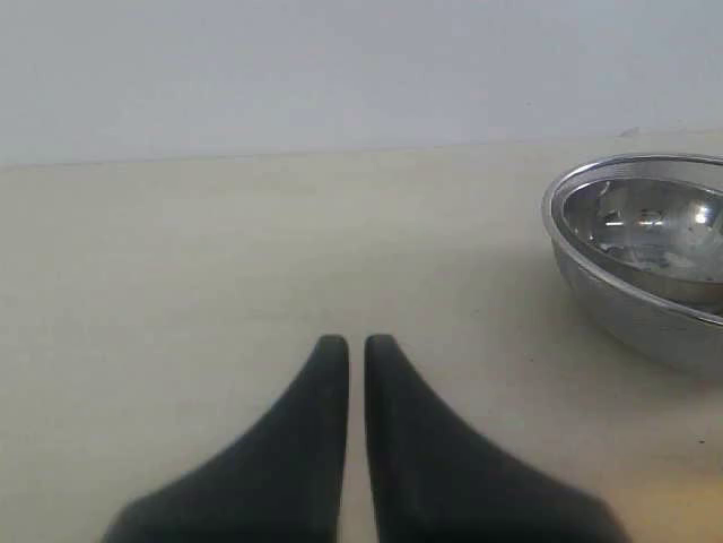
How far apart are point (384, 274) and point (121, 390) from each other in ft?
0.675

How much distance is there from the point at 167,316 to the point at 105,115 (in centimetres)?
33.0

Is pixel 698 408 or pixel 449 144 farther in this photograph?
pixel 449 144

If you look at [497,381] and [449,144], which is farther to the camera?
[449,144]

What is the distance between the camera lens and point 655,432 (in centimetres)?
31.1

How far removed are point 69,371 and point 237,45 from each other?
0.379 meters

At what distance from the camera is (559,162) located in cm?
62.6

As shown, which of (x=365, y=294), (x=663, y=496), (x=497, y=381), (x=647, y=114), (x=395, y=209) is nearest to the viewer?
(x=663, y=496)

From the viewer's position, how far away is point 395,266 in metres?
0.457

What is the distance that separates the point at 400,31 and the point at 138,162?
33.7cm

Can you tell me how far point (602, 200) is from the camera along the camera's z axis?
429mm

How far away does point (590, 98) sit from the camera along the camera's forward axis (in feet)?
2.157

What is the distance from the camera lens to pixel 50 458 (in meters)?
0.308

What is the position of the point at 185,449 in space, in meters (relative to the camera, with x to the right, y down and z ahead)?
(-0.096, 0.113, 0.310)

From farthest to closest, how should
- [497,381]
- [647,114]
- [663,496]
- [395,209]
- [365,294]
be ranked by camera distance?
[647,114], [395,209], [365,294], [497,381], [663,496]

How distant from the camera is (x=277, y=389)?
344 millimetres

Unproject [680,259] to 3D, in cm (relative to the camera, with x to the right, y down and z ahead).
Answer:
(23.9, 1.0, 41.8)

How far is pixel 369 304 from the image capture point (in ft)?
1.359

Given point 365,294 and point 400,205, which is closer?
point 365,294

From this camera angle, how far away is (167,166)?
646 mm

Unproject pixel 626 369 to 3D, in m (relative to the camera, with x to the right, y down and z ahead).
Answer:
(0.167, 0.077, 0.351)

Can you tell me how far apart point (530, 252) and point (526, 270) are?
28 mm

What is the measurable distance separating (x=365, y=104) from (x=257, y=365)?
376 millimetres
